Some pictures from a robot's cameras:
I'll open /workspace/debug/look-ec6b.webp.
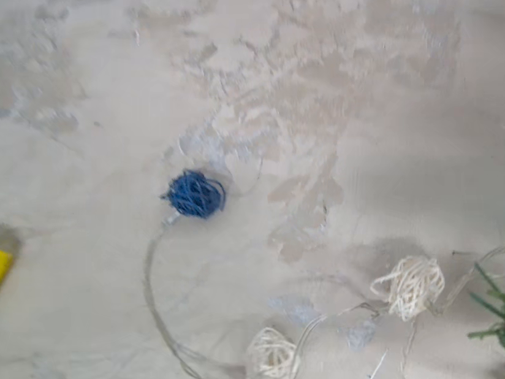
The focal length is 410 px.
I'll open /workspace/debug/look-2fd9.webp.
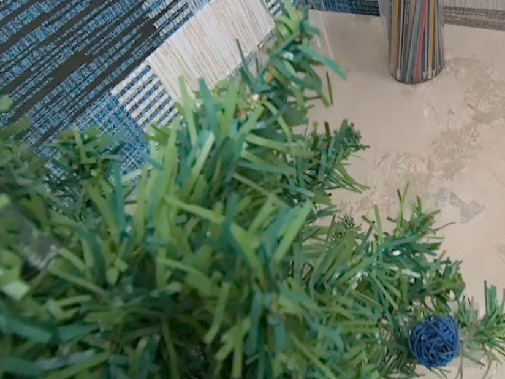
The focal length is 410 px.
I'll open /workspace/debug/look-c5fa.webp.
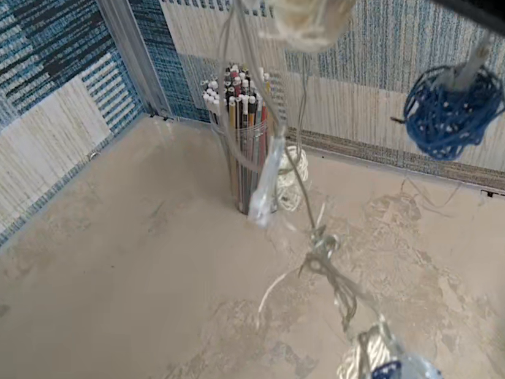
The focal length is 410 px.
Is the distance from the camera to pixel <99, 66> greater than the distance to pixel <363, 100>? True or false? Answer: True.
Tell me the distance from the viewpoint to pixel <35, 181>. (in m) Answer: 0.756 m.
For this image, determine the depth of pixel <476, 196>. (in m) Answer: 0.564 m.
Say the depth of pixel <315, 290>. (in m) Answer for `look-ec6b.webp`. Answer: 0.249 m.
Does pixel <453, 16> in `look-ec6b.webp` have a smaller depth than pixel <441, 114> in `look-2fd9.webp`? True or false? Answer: True.
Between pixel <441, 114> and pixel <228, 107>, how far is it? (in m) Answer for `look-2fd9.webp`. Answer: 0.470 m.
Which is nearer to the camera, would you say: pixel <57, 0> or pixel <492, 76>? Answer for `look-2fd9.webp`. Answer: Pixel <492, 76>.
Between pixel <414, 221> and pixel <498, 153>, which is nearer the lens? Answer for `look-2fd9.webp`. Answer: Pixel <414, 221>.
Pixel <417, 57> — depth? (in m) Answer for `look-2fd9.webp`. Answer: 0.538 m.
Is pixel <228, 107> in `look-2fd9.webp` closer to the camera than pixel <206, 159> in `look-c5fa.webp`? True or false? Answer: True.
